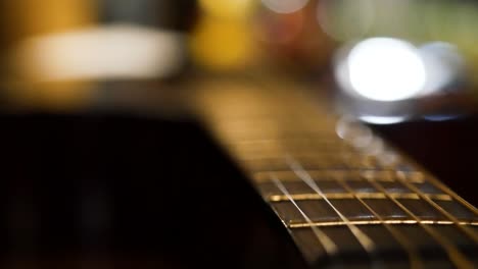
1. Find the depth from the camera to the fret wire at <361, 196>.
27.0 centimetres
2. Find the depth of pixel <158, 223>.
38.0 centimetres
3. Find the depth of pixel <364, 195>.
27.1 centimetres
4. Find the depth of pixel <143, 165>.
37.7 centimetres
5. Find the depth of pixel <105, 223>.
38.1 centimetres
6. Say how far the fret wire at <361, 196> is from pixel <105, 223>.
13.4 centimetres
